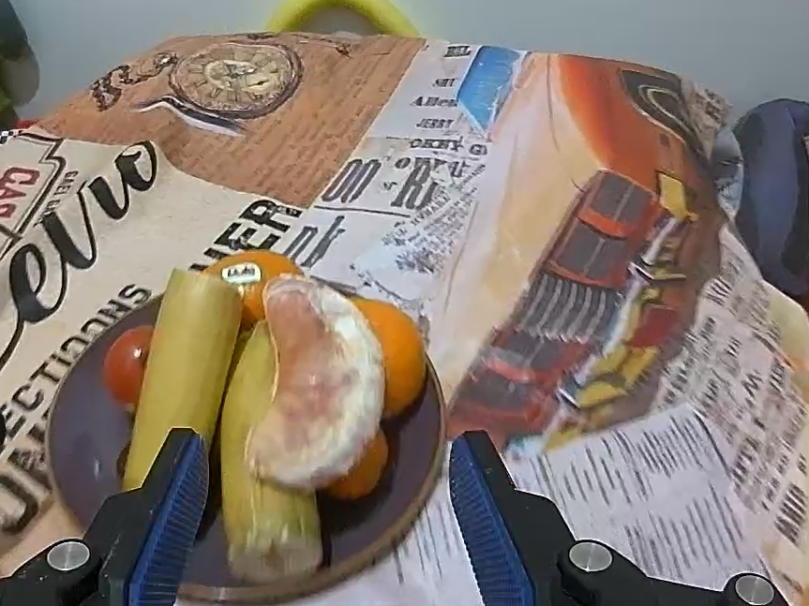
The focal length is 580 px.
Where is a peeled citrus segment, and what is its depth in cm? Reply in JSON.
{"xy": [322, 418], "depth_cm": 21.1}
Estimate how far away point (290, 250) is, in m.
0.397
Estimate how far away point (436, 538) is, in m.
0.234
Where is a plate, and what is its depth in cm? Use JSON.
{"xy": [88, 421], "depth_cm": 27.4}
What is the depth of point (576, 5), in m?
1.069
